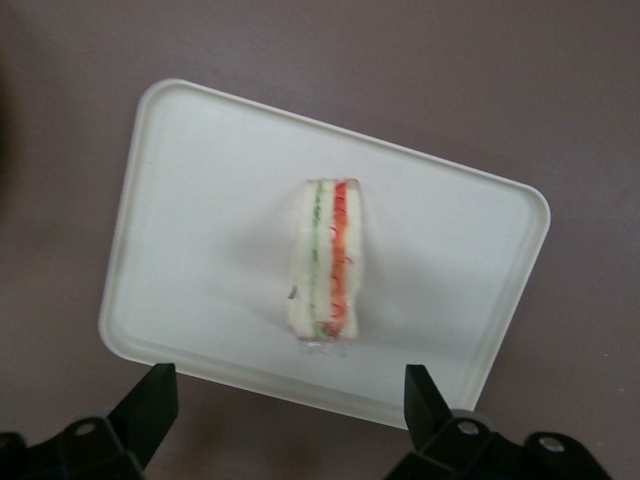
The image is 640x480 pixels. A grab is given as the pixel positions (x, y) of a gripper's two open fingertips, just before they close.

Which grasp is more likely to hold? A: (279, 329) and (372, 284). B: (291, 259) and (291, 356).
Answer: A

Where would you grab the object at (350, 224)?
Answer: [[292, 276], [364, 327]]

